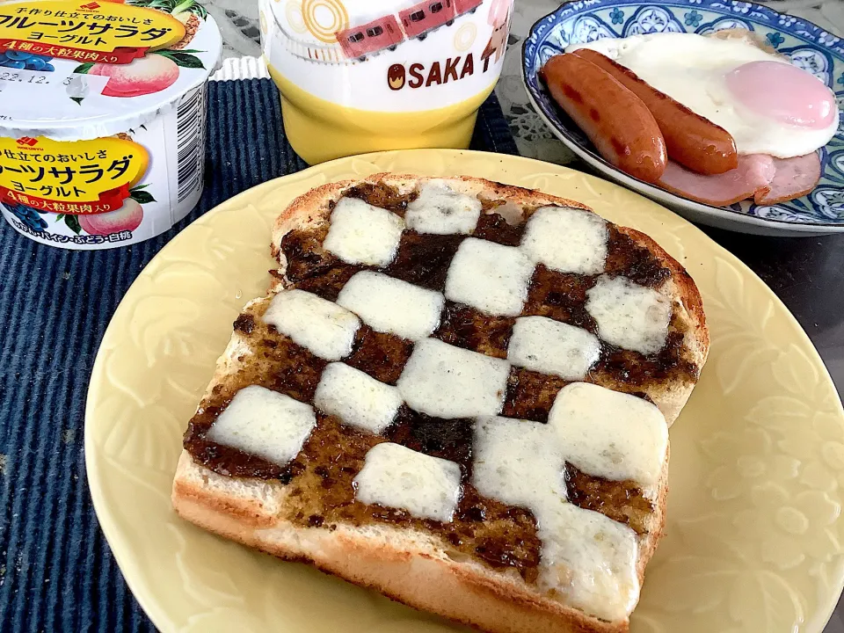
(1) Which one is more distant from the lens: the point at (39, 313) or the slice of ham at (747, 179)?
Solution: The slice of ham at (747, 179).
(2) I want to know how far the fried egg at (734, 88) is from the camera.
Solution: ~40.7cm.
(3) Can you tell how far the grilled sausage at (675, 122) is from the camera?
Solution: ~36.8cm.
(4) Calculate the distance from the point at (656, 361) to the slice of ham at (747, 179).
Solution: ~11.6cm.
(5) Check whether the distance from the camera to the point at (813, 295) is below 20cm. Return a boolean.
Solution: False
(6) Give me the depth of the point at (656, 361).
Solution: ~28.6cm.
